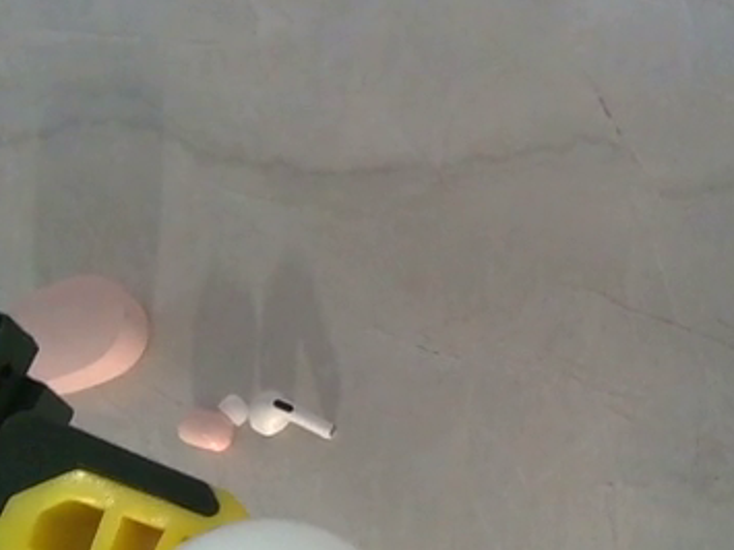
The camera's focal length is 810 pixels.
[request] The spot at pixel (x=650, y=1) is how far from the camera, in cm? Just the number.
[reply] 32.7
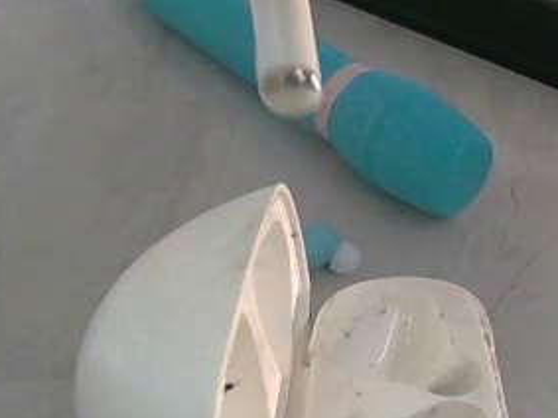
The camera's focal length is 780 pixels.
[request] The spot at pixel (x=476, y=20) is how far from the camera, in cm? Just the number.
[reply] 40.2
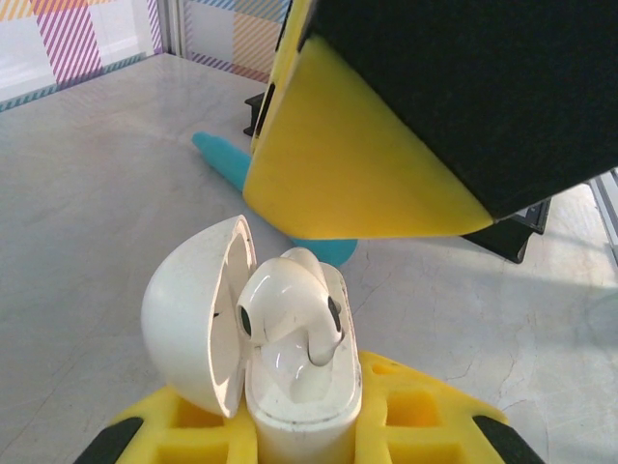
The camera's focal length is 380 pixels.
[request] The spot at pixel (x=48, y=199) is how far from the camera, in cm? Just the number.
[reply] 34.6
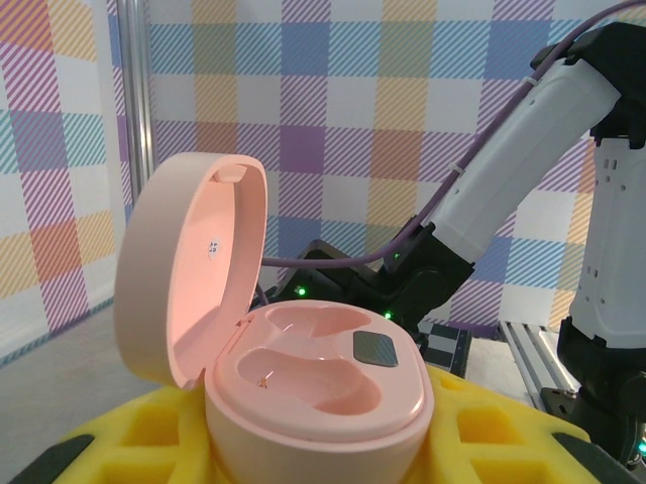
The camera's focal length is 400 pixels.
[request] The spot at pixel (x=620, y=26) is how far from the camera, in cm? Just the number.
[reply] 28.1
